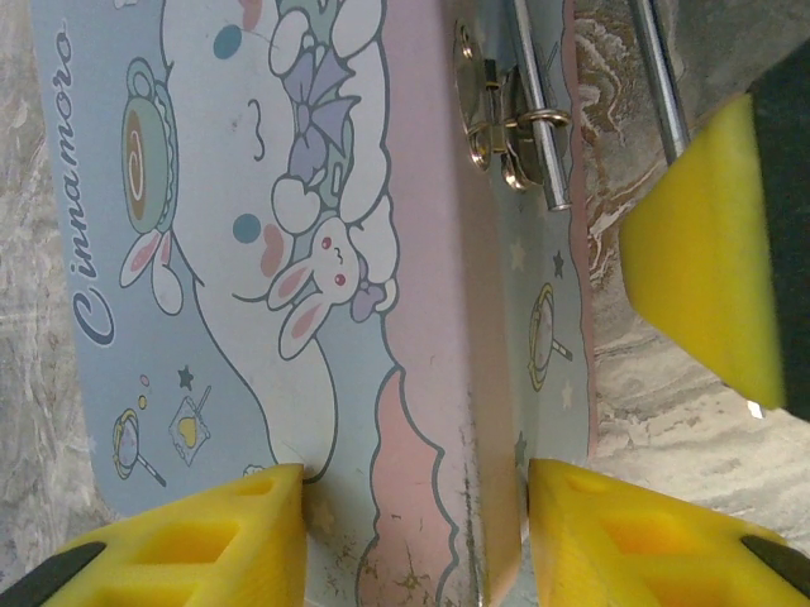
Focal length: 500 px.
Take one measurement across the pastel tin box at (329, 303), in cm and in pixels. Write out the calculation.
True size: about 13.6 cm
Endpoints: (71, 303), (586, 303)
Size in pixels = 586 - 71 = 515 px
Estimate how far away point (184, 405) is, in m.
0.11
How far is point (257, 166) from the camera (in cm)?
8.9
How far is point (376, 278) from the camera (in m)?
0.08
